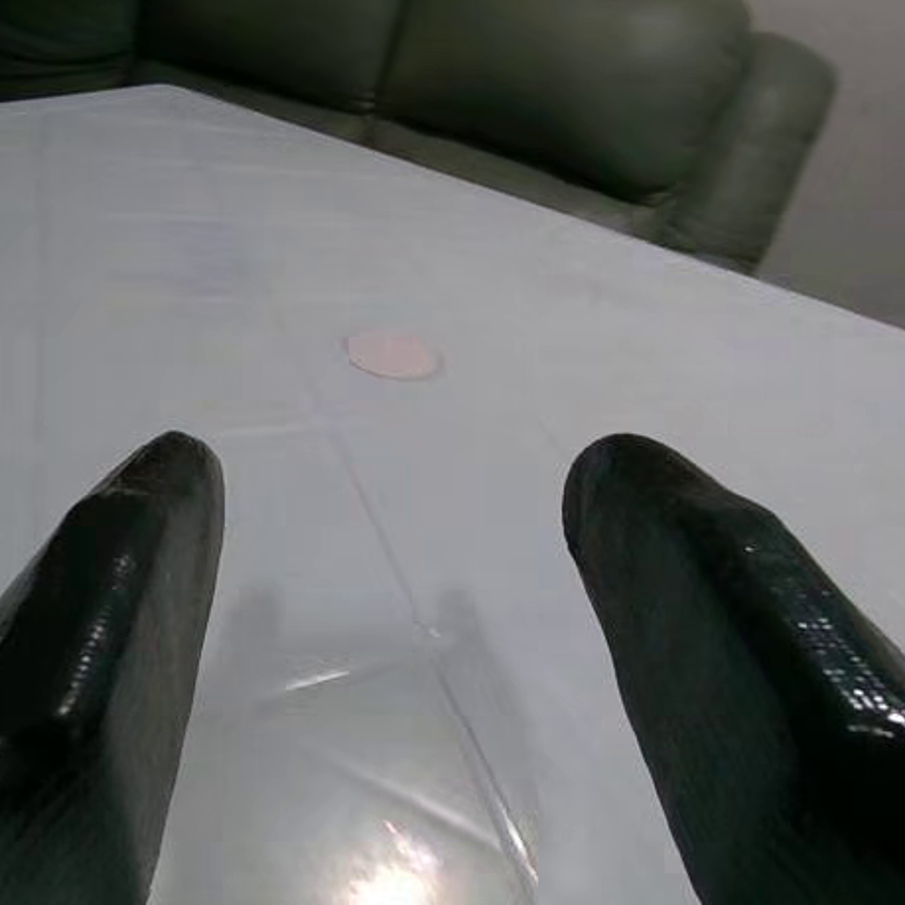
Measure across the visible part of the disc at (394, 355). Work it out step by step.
True span ~ 4.8 cm
Edge pixels: (346, 350), (440, 360)
Apparent span = sqrt((440 - 346)**2 + (360 - 350)**2) = 95 px
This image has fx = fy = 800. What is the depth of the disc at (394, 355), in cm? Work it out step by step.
Depth = focal length * true span / apparent span = 800 * 4.8 / 95 = 40.4 cm
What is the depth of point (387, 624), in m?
0.232
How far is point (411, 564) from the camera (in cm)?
25.7
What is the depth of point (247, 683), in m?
0.203
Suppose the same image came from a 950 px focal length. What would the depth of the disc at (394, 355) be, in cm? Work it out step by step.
Depth = focal length * true span / apparent span = 950 * 4.8 / 95 = 48.0 cm
